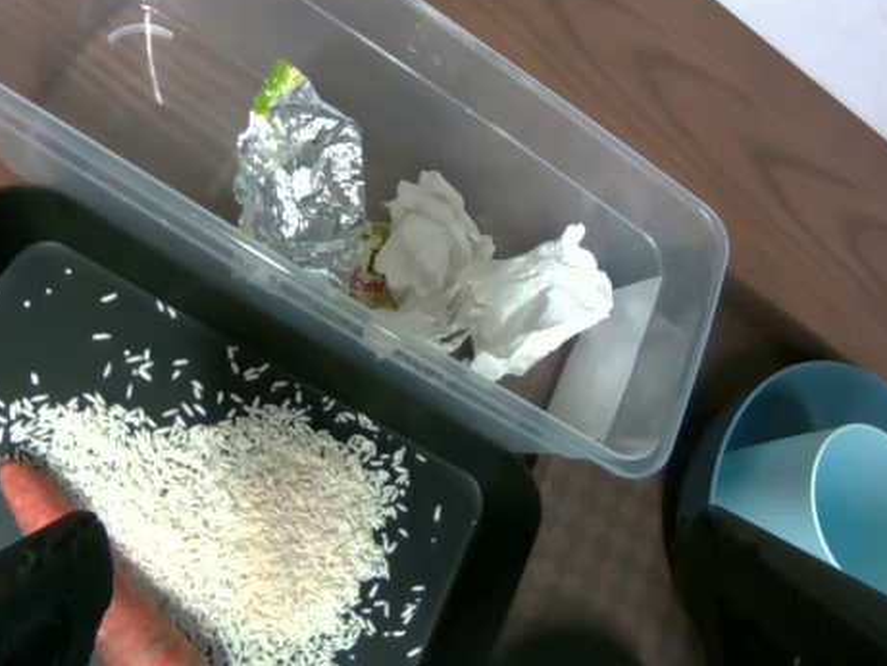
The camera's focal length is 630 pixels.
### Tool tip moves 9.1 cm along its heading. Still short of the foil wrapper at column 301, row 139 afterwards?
yes

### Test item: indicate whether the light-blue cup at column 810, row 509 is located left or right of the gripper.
right

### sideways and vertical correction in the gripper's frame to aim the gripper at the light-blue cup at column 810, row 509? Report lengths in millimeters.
186 mm right, then 122 mm down

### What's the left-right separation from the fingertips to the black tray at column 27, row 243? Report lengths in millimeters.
156 mm left

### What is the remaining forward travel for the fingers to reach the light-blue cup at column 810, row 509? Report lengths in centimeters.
13.8 cm

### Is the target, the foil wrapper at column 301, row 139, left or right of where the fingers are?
left

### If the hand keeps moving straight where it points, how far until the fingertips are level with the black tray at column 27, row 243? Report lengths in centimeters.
18.5 cm

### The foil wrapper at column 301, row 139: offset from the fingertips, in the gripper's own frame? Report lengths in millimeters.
40 mm left, then 21 mm up, then 221 mm forward

